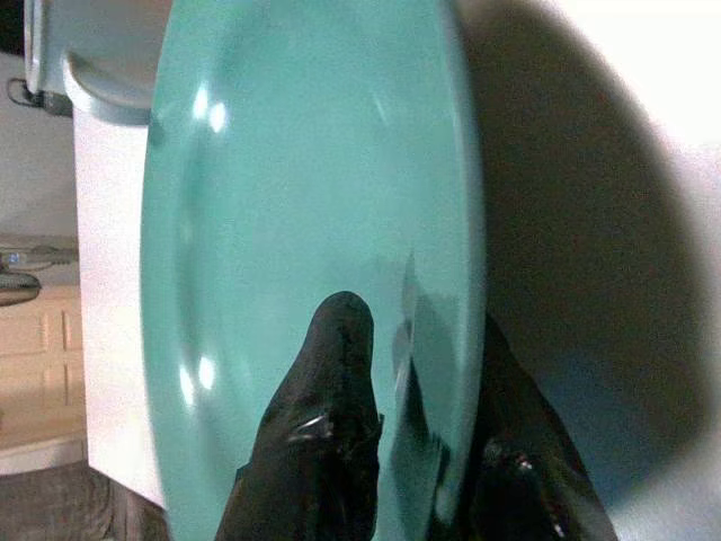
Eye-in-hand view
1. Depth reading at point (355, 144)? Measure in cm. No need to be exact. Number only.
12
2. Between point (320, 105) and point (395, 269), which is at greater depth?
point (320, 105)
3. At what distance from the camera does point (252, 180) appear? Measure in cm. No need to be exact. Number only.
17
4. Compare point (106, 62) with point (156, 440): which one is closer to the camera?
point (156, 440)
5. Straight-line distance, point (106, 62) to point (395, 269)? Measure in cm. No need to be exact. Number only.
22
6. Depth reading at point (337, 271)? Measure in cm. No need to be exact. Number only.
13
